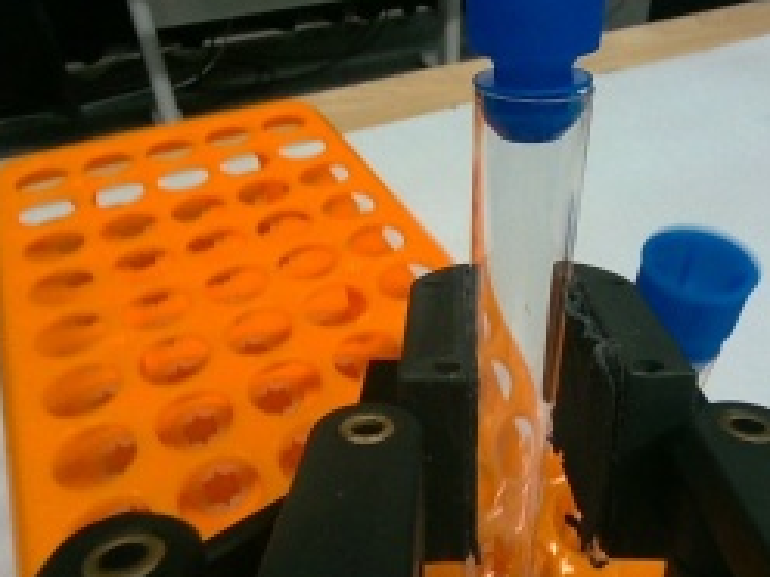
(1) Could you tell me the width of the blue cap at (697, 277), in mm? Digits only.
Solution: 15
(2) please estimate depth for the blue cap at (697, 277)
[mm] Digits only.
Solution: 94
